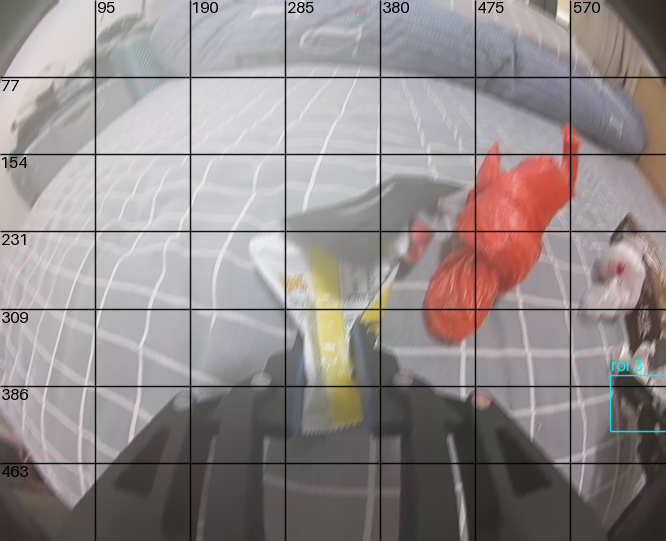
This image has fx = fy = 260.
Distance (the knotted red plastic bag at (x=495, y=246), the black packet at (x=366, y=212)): 7.4 centimetres
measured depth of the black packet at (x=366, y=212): 14.3 centimetres
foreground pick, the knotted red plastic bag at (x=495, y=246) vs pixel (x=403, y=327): The knotted red plastic bag at (x=495, y=246)
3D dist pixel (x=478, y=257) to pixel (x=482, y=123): 34.9 centimetres
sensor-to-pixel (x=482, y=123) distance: 30.6 centimetres
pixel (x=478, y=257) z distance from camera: 11.0 centimetres
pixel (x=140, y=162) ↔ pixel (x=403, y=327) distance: 34.0 centimetres
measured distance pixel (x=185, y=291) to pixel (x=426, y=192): 16.3 centimetres
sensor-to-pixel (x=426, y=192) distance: 15.7 centimetres
